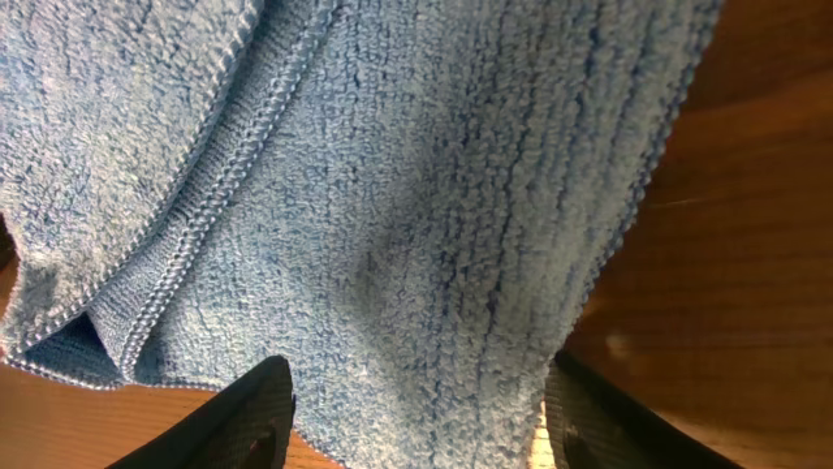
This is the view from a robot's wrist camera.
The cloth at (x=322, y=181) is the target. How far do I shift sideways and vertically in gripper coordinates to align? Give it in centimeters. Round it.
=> 2 centimeters left and 4 centimeters up.
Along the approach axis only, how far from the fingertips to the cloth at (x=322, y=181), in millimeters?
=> 28 millimeters.
